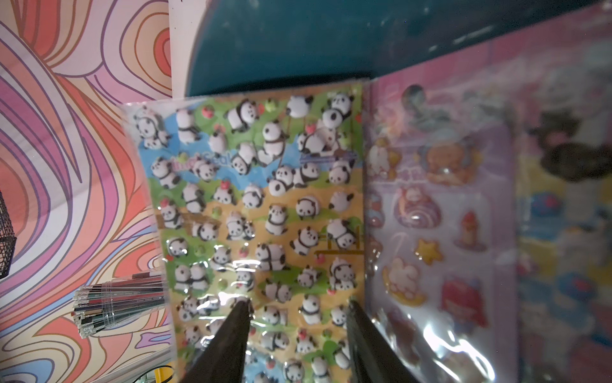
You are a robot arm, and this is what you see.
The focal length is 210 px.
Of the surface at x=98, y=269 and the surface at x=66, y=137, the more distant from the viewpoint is the surface at x=98, y=269.
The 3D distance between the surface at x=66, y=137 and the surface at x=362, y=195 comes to 593 mm.
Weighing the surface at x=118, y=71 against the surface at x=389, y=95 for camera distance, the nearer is the surface at x=389, y=95.
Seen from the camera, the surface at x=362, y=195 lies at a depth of 100 mm.
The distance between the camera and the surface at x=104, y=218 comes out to 505 mm.
